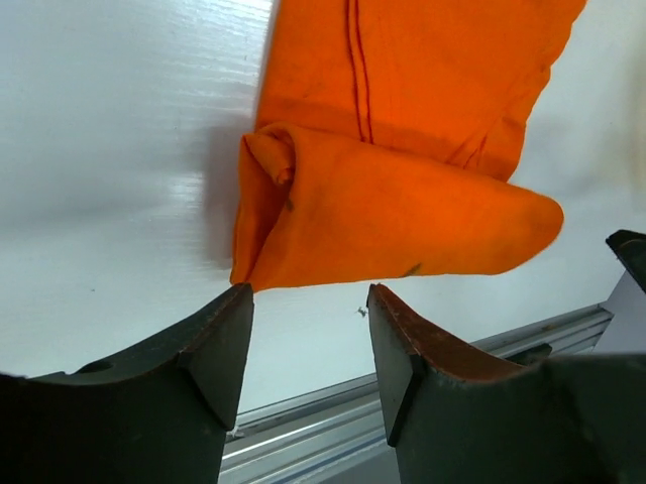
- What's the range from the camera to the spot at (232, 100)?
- Around 16.8 centimetres.
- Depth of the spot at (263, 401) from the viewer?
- Somewhere near 27.6 centimetres.
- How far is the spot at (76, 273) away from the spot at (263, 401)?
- Approximately 15.9 centimetres.
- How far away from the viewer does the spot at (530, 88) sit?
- About 25.3 centimetres from the camera.
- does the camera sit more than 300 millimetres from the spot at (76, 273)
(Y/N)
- N
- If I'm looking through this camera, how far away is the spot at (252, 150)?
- It's about 17.7 centimetres away.
